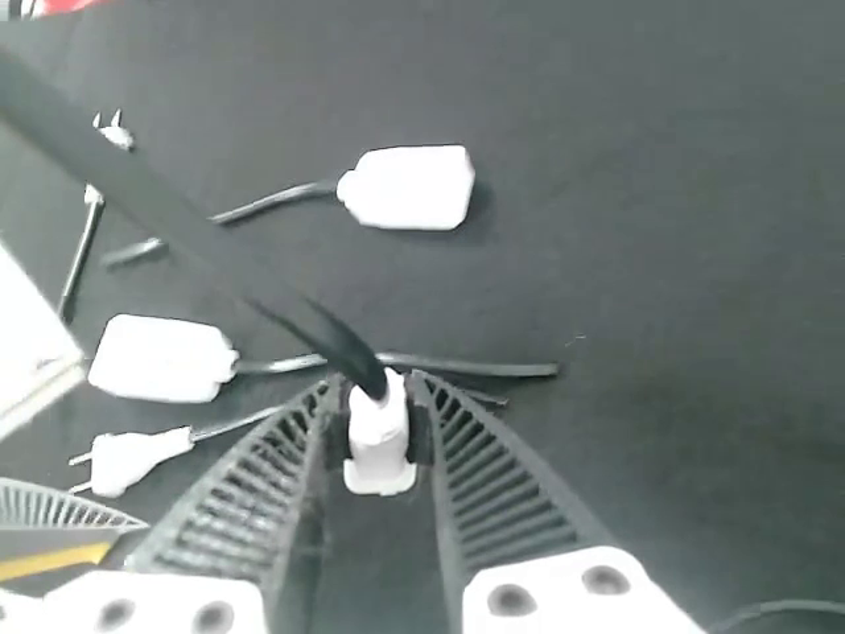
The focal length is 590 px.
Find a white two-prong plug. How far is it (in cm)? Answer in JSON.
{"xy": [376, 449], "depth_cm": 11.6}
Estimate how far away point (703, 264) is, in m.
0.228
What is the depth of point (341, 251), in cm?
26.6
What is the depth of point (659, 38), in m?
0.283
